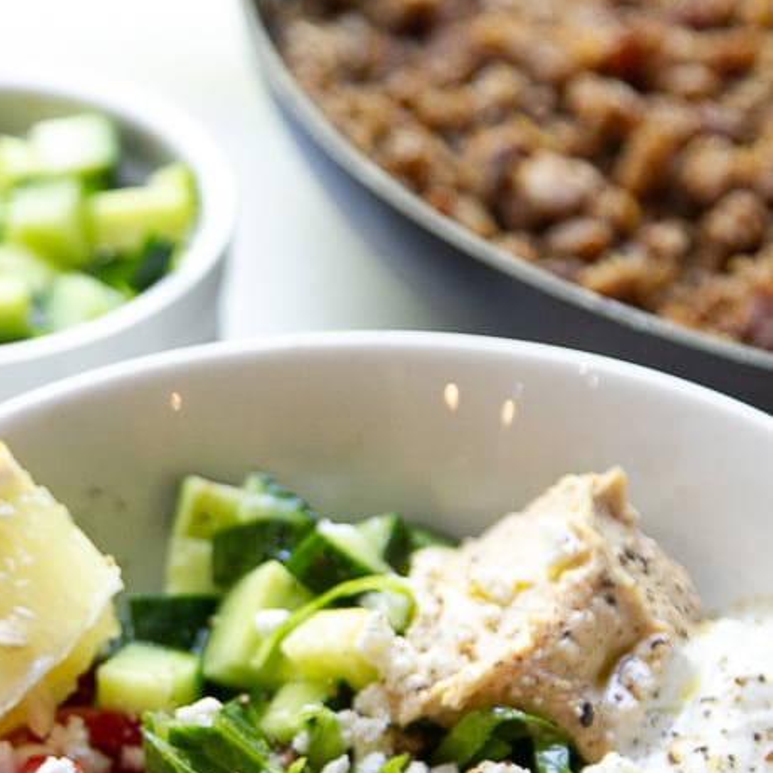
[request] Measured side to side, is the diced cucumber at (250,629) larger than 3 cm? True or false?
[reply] False.
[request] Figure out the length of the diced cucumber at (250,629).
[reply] I'd guess 2 cm.
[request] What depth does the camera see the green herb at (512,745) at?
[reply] I'd estimate 53 cm.
